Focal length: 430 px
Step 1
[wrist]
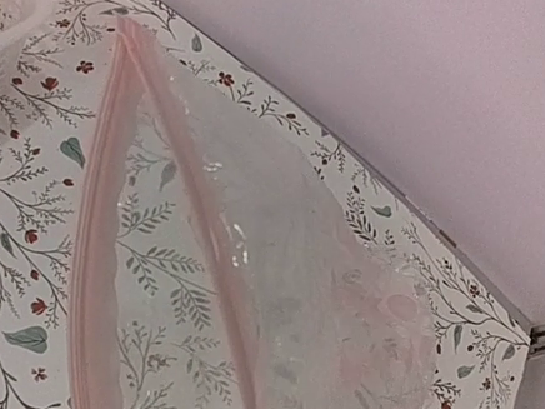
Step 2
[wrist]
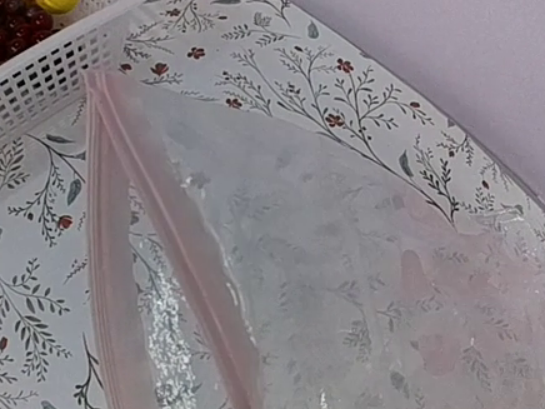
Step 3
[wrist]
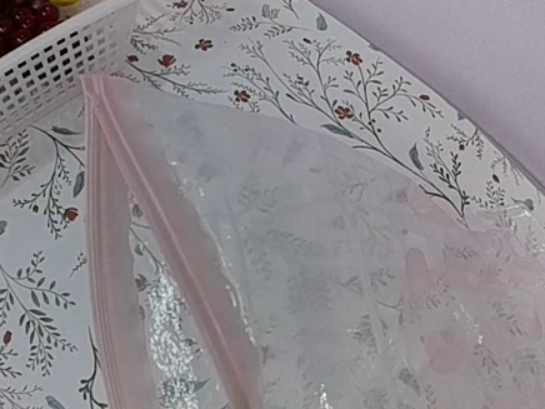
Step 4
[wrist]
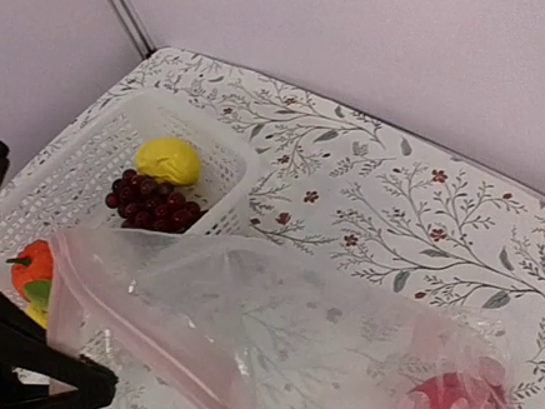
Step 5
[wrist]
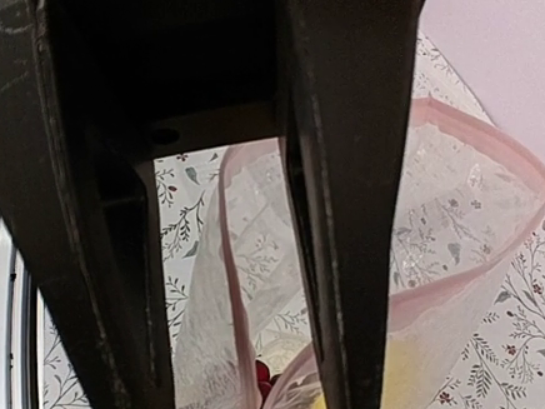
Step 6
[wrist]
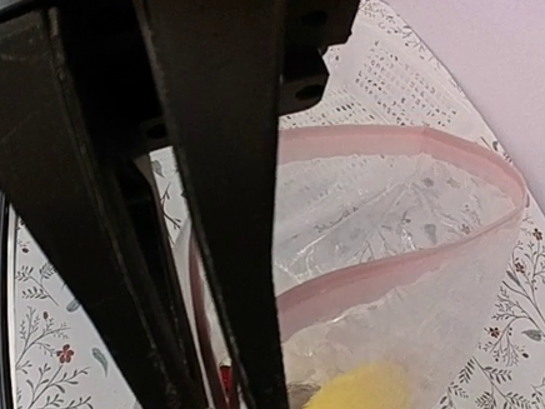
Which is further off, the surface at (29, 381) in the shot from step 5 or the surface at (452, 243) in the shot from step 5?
the surface at (452, 243) in the shot from step 5
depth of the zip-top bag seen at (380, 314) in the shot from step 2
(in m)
around 0.299 m
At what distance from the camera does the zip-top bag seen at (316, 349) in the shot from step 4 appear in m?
around 0.362 m
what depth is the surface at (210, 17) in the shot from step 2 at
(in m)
around 0.419 m
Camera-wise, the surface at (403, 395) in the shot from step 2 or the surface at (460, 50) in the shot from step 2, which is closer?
the surface at (403, 395) in the shot from step 2
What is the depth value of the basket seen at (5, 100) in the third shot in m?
around 0.260 m
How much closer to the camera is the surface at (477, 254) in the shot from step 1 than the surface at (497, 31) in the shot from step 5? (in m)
0.148 m
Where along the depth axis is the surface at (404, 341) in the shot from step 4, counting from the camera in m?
around 0.348 m
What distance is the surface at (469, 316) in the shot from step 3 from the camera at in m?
around 0.299 m
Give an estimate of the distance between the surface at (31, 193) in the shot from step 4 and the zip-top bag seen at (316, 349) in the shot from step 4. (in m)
around 0.395 m
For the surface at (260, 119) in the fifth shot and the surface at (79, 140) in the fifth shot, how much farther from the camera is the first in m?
around 0.049 m
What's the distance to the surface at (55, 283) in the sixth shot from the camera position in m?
around 0.407 m
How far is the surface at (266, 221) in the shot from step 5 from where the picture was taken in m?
around 0.478 m
